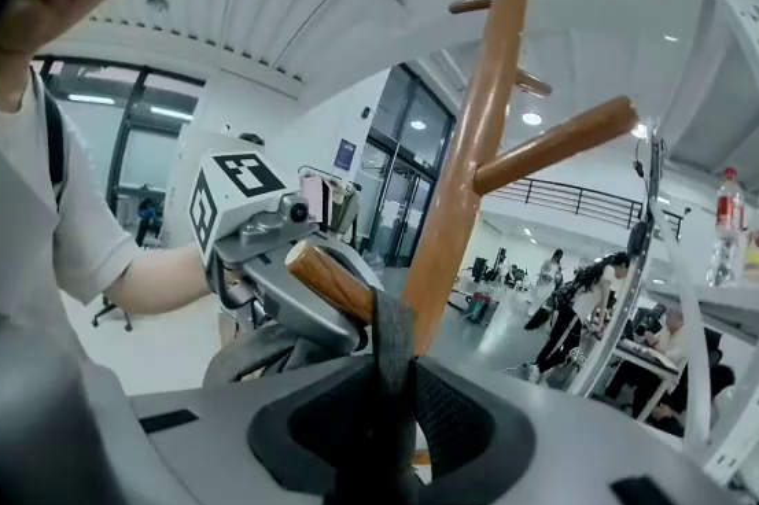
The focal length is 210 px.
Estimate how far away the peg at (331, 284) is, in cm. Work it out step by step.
Physical span ~ 1.7 cm
Opposite edges: (321, 297), (344, 269)
Span in the image = sqrt((344 - 321)**2 + (297 - 269)**2) = 36 px
Depth = focal length * physical span / span in the image = 210 * 1.7 / 36 = 9.9 cm
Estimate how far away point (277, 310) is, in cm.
13.3
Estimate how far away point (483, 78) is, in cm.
11.5
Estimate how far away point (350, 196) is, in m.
2.965
